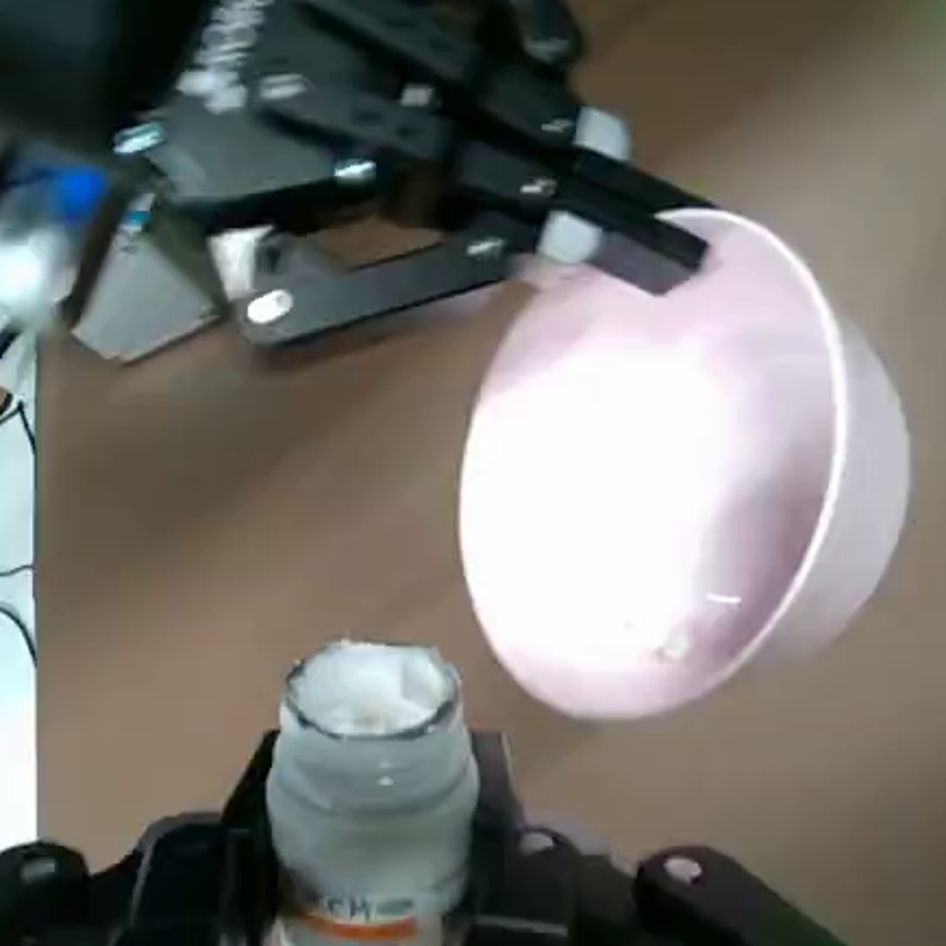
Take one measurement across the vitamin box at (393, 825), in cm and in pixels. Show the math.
True size ≈ 2.9 cm
Edges: (270, 825), (470, 825)
Size in the image = 470 - 270 = 200 px
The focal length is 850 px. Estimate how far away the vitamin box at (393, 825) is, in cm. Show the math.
Depth = focal length * true size / size in the image = 850 * 2.9 / 200 = 12.3 cm
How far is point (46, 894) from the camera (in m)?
0.099
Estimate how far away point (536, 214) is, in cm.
20.8
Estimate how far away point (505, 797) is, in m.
0.124
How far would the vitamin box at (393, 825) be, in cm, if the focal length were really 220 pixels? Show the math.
Depth = focal length * true size / size in the image = 220 * 2.9 / 200 = 3.2 cm
